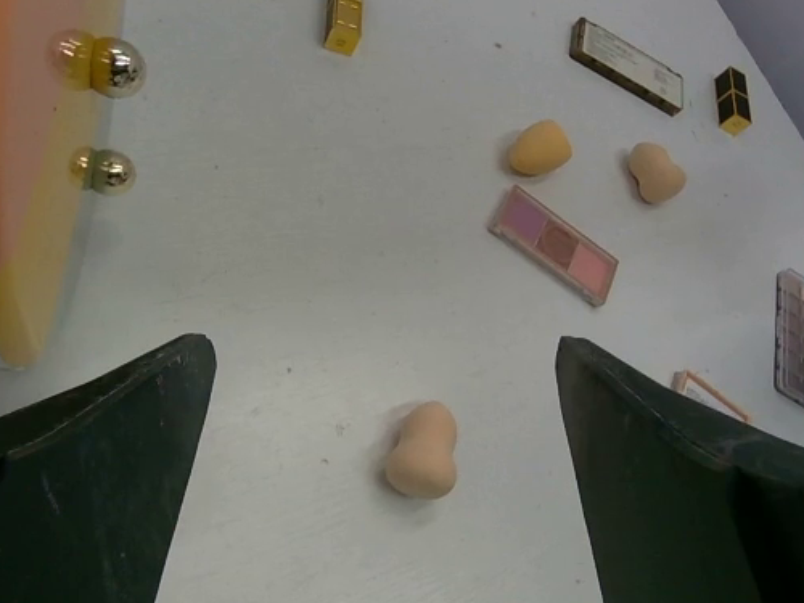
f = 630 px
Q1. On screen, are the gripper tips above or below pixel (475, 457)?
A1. In the picture, the gripper tips are above pixel (475, 457).

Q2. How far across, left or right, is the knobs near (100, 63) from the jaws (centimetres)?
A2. It comes to 10.9 cm to the left.

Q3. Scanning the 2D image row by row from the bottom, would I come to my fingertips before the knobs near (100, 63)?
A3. Yes.

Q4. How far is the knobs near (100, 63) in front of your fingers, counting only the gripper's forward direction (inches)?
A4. 5.1 in from the fingertips.

